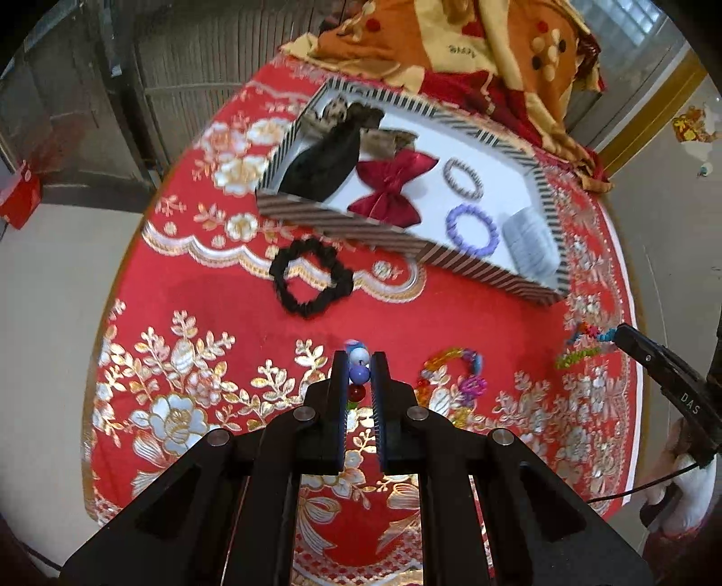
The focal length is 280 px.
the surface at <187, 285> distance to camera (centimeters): 19.6
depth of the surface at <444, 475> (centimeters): 5.1
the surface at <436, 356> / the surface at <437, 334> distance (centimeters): 1.9
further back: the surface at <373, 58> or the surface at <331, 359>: surface at <373, 58>
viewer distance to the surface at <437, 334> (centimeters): 23.1
